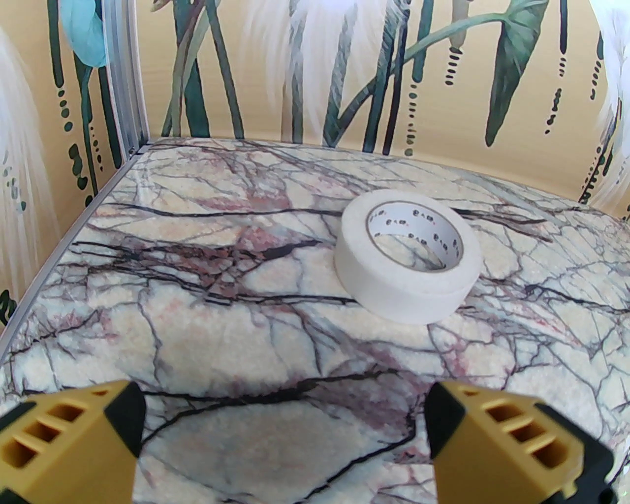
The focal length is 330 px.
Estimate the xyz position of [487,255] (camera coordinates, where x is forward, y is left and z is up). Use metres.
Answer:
(0.270, -0.193, -0.013)

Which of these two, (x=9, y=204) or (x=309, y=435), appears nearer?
(x=309, y=435)

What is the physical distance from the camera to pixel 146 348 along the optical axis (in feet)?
0.634

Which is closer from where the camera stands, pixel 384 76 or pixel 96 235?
pixel 96 235

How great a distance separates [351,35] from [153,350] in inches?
15.07

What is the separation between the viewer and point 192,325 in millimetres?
210

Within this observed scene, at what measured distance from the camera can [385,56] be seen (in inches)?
13.35

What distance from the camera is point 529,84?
30.8cm

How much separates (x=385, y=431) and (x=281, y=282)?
0.129 meters

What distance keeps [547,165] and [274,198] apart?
44.0 cm

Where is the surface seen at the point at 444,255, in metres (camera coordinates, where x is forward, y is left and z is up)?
(0.246, -0.130, -0.011)

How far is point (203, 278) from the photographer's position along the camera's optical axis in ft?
0.787

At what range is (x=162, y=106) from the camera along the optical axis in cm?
42.1

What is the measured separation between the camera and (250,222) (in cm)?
28.8

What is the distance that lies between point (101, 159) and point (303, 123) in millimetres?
283

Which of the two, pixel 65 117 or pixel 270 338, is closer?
pixel 270 338

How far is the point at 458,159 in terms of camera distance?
1.352 feet

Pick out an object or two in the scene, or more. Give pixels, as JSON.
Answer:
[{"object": "tape roll", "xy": [407, 263]}]
